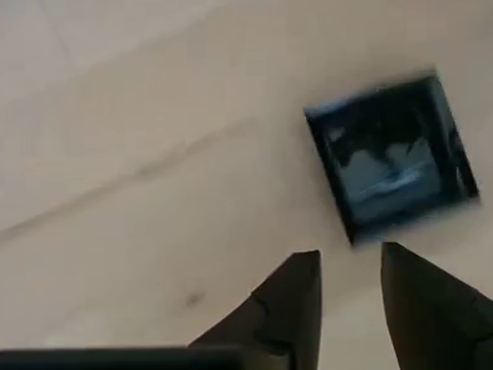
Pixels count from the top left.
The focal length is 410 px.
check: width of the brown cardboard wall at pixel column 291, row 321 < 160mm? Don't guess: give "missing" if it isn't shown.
missing
